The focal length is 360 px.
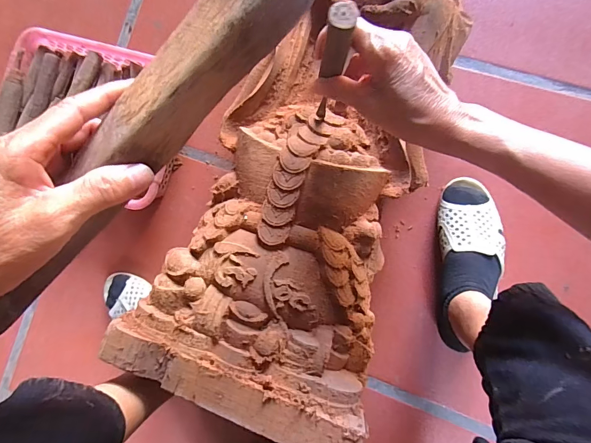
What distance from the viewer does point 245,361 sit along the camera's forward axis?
389 millimetres

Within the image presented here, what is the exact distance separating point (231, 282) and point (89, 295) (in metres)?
0.40

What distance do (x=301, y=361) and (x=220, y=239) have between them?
157 millimetres

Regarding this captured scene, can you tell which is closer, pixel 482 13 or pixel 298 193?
pixel 298 193

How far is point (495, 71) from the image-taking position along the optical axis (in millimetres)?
563

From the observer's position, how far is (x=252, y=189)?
418mm

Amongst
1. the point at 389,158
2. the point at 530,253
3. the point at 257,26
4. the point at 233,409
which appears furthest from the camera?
the point at 530,253

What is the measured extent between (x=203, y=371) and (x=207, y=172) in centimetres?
34.3

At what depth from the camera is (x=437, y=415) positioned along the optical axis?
0.55 metres

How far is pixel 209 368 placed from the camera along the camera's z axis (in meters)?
0.38

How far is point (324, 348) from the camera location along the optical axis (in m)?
0.39

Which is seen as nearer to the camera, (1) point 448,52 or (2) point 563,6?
(1) point 448,52

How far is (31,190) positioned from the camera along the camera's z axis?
0.20 meters

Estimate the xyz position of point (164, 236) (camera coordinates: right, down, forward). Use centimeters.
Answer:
(-23.2, 2.6, 63.9)

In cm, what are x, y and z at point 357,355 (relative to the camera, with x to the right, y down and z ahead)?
(7.1, 15.4, 42.9)

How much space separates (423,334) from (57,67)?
0.74 metres

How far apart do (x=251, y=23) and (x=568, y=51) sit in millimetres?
583

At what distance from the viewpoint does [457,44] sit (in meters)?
0.47

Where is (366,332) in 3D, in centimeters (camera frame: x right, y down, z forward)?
(8.1, 12.7, 42.9)

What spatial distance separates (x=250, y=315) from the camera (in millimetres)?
388

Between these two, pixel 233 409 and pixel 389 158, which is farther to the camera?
pixel 389 158

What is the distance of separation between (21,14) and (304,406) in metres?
0.86

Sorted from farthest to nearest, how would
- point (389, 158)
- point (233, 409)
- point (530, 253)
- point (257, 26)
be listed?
point (530, 253) > point (389, 158) > point (233, 409) > point (257, 26)
